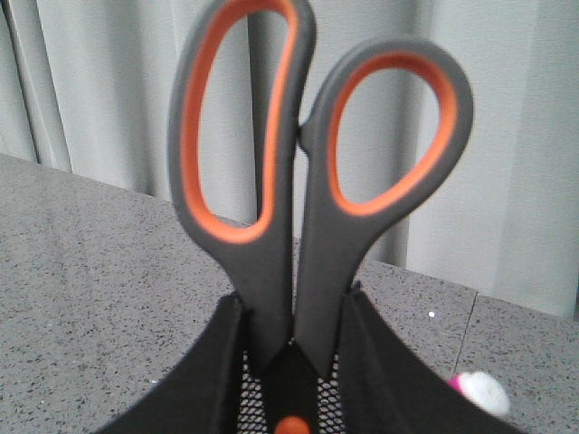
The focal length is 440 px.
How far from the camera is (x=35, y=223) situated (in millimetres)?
429

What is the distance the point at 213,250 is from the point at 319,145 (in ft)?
0.131

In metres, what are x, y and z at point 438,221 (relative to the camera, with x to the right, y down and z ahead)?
(0.120, 0.011, 0.368)

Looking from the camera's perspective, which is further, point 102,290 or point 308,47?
point 102,290

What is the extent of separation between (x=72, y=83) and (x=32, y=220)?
0.165 metres

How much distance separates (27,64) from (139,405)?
576 millimetres

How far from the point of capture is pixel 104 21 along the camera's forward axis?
460 millimetres

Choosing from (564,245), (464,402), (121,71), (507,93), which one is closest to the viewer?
(464,402)

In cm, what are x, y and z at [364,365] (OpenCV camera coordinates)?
(1.3, 2.9, 8.2)

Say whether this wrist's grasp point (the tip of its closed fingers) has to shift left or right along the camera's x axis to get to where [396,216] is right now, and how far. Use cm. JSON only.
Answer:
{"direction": "right", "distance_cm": 2.8}

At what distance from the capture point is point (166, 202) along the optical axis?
490 millimetres

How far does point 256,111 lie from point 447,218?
20.4 centimetres

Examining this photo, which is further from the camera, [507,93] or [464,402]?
[507,93]

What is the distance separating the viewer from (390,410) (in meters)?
0.065

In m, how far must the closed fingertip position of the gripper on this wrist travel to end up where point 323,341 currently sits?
0.008

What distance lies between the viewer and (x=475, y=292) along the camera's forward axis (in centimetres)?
36.3

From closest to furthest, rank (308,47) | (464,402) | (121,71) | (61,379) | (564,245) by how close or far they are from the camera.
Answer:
(464,402), (308,47), (61,379), (564,245), (121,71)

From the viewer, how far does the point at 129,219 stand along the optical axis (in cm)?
44.7

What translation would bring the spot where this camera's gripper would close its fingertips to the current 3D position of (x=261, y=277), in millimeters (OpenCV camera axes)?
(-9, -13, 1)

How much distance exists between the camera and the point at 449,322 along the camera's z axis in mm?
327

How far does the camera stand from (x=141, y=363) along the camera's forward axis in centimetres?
27.5

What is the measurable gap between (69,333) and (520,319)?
0.320m

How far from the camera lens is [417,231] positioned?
0.383 metres

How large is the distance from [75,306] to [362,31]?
0.297 metres

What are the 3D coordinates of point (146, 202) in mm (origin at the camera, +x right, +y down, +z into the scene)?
(-161, -6, 487)

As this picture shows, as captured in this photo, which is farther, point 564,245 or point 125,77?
point 125,77

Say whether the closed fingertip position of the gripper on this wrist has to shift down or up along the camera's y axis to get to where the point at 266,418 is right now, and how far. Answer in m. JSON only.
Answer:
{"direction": "down", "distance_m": 0.024}
